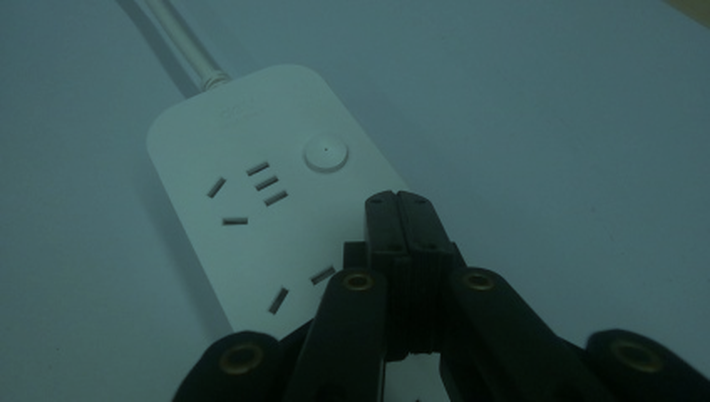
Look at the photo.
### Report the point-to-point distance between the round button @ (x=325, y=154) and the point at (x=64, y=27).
approx. 17.1 cm

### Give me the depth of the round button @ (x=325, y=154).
approx. 12.2 cm

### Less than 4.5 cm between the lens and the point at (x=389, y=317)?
no

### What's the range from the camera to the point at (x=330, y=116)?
approx. 13.2 cm

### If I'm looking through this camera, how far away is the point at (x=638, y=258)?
approx. 14.9 cm

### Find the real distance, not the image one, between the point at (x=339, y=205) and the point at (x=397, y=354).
approx. 5.3 cm

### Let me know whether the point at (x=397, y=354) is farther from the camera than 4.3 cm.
yes

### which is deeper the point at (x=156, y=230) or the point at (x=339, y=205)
the point at (x=156, y=230)

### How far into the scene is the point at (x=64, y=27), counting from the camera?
approx. 18.7 cm

